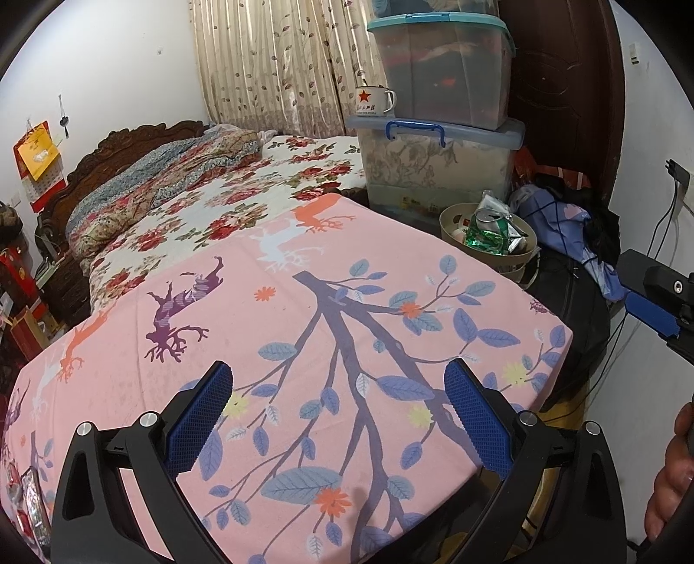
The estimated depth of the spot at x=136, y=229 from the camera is 99.3 cm.
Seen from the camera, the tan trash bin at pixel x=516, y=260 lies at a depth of 40.9 cm.
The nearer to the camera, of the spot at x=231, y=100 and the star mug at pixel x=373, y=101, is the star mug at pixel x=373, y=101.
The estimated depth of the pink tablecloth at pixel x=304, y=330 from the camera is 31.9 cm.
